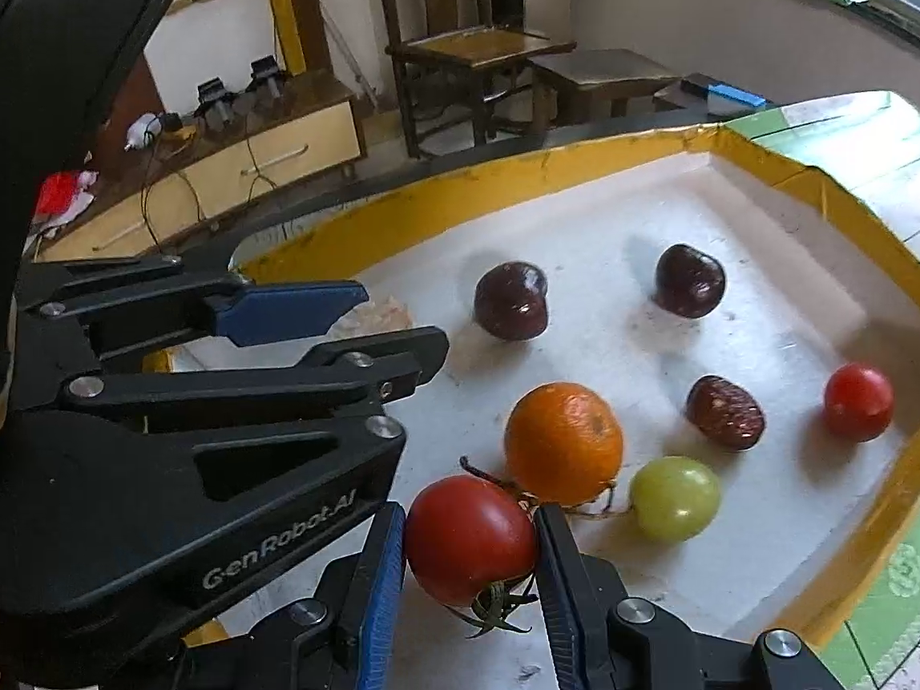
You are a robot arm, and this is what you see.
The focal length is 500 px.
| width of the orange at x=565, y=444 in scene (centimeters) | 3.4 |
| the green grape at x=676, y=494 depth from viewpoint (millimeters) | 127 |
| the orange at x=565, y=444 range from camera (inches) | 5.1 |
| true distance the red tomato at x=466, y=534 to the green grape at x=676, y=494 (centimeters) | 6.3 |
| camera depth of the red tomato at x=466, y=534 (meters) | 0.106 |
